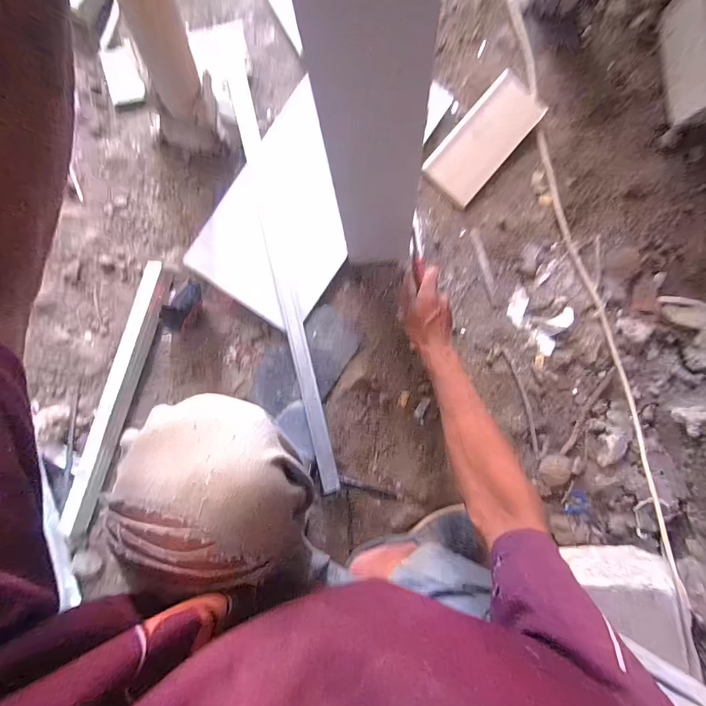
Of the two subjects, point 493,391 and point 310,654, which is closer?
point 310,654

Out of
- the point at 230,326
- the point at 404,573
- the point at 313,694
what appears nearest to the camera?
the point at 313,694

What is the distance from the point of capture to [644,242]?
667 millimetres

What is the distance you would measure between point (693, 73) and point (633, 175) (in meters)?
0.18

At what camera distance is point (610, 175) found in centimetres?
66.2

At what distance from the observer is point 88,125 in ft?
2.01

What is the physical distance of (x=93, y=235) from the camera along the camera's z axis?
0.61 metres

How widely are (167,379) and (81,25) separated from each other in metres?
0.61

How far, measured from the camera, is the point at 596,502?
656 mm

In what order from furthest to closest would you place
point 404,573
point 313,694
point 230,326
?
point 230,326 → point 404,573 → point 313,694

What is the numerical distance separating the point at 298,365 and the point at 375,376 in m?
0.14

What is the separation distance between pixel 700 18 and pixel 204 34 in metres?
0.84

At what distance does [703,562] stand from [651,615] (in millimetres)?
245

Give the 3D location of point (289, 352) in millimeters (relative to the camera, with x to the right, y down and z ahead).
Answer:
(-107, -1, 601)

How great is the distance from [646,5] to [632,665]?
99.4 centimetres

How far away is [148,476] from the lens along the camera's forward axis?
19.8 cm

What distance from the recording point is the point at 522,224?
0.65 m

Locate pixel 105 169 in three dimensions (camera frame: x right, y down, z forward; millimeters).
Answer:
(-425, -316, 616)

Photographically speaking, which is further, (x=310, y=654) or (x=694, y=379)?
(x=694, y=379)

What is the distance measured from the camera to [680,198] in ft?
2.20

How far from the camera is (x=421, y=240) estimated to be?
622 mm

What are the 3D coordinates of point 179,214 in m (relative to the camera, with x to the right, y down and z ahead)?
(-0.298, -0.238, 0.616)

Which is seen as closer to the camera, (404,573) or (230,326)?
(404,573)
